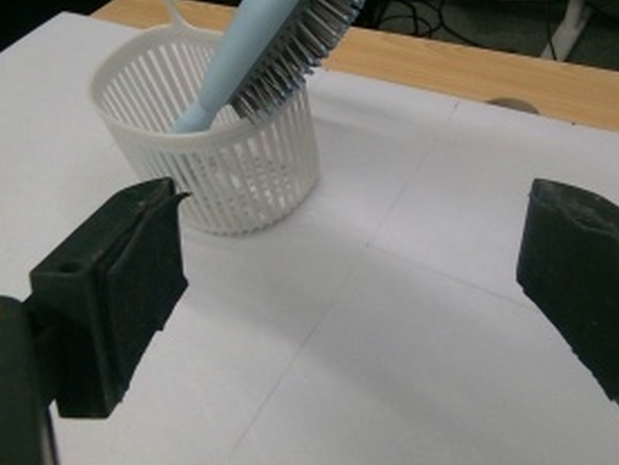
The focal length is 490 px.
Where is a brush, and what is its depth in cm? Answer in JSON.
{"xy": [305, 1], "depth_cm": 19.1}
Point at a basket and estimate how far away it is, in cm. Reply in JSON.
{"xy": [244, 164], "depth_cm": 26.5}
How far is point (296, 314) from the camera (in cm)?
27.0
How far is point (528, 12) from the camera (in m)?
1.680
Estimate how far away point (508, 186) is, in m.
0.306
